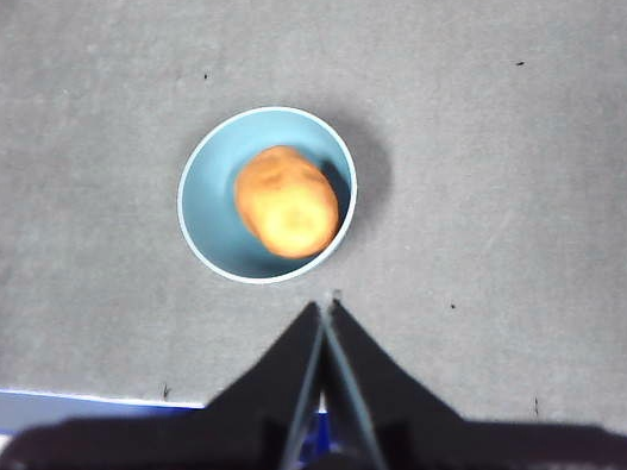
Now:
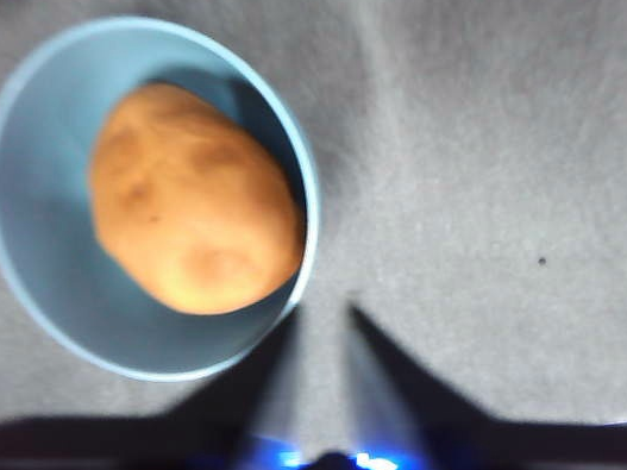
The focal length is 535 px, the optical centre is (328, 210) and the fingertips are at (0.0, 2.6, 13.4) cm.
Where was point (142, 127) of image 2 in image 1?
[281, 156]
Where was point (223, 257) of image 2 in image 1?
[301, 216]
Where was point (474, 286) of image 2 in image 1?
[412, 311]
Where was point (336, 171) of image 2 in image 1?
[356, 227]
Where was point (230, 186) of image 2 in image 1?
[317, 188]
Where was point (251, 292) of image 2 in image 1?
[305, 242]
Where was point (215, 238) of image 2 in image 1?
[302, 206]
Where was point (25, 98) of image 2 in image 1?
[224, 131]
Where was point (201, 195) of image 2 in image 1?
[304, 186]
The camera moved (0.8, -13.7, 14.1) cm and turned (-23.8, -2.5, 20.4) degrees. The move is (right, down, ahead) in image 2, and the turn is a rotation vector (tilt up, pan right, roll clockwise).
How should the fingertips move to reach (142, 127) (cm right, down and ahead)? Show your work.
Match in image 1: (281, 156)
Lens distortion: small
With the camera's turn undone = (281, 156) rotated by (23.8, 2.5, -20.4) degrees = (239, -68)
Disparity in y = -68 - 127 = -195 px
Pixels from centre = -68 - 210 = -278 px
Depth = (focal length · move down - pixels from centre · move ahead) / disparity = (535 · (-13.7) - (-278) · 14.1) / (-195) = (-7329.5 - (-3919.8)) / (-195) = -3409.7 / (-195) = 17.5 cm
Right of the camera = (x - centre x) · depth / focal length = (142 - 328) · 17.5 / 535 = -6.1 cm
Down from the camera = (y - centre y) · depth / focal length = (127 - 210) · 17.5 / 535 = -2.7 cm
Offset = (right, down, depth) - fingertips = (-6.1, -2.7, 17.5) - (0.0, 2.6, 13.4) = (-6.1, -5.3, 4.1) cm
Between the fingers? no
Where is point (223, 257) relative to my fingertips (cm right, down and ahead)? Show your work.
Match in image 1: (301, 216)
Lens distortion: small
With the camera's turn undone = (301, 216) rotated by (23.8, 2.5, -20.4) degrees = (285, -8)
Disparity in y = -8 - 257 = -265 px
Pixels from centre = -8 - 210 = -218 px
Depth = (focal length · move down - pixels from centre · move ahead) / disparity = (535 · (-13.7) - (-218) · 14.1) / (-265) = (-7329.5 - (-3073.8)) / (-265) = -4255.7 / (-265) = 16.1 cm
Right of the camera = (x - centre x) · depth / focal length = (223 - 328) · 16.1 / 535 = -3.2 cm
Down from the camera = (y - centre y) · depth / focal length = (257 - 210) · 16.1 / 535 = 1.4 cm
Offset = (right, down, depth) - fingertips = (-3.2, 1.4, 16.1) - (0.0, 2.6, 13.4) = (-3.2, -1.2, 2.7) cm
Between the fingers? no
